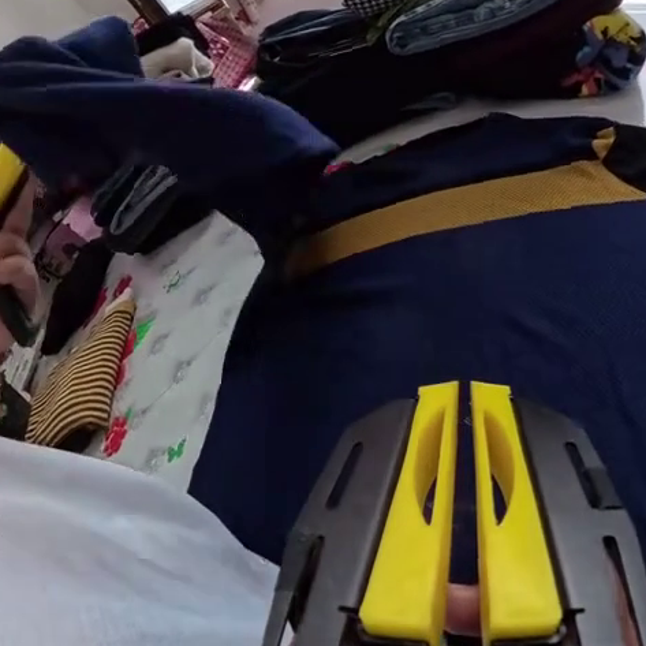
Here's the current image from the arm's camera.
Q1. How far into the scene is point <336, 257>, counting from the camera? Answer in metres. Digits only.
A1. 0.482

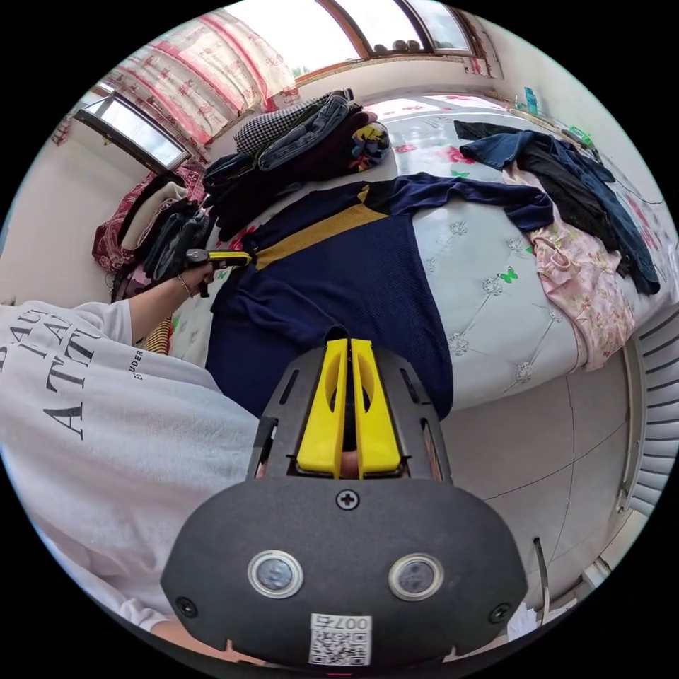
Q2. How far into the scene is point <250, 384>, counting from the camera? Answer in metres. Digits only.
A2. 0.369

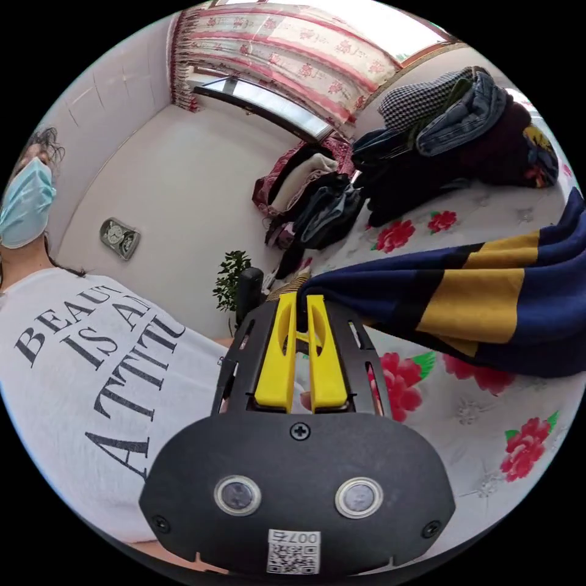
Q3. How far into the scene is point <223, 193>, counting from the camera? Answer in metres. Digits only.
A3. 1.391

